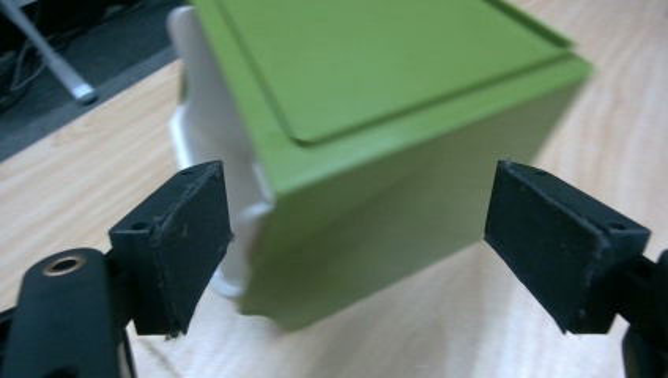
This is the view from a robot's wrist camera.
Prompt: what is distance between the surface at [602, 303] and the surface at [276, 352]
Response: approx. 17.2 cm

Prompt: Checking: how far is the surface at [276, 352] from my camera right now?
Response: approx. 19.9 cm

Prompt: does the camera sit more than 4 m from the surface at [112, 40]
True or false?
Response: false

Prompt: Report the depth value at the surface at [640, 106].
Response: approx. 30.6 cm

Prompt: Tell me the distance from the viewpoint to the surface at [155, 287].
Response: approx. 7.1 cm

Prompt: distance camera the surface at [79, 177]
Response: approx. 29.3 cm

